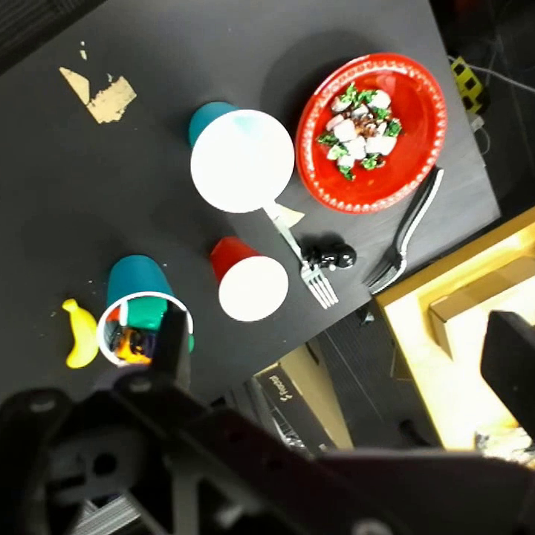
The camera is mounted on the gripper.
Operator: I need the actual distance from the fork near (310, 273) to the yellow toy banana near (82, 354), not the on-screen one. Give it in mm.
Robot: around 315 millimeters
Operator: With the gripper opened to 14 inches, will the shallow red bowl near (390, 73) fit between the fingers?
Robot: yes
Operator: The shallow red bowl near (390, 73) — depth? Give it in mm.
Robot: around 580 millimeters
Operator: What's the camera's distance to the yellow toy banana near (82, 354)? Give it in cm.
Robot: around 68.8 centimeters
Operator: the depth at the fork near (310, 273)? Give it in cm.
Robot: around 73.8 centimeters
